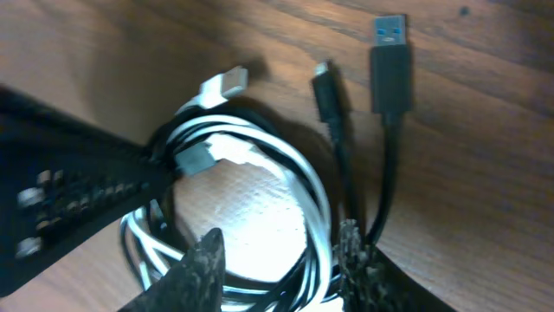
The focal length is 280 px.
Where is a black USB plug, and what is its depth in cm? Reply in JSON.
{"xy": [391, 52], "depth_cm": 11.7}
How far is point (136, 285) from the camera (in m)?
0.174
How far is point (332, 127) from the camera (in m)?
0.126
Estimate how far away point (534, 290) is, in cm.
10.3
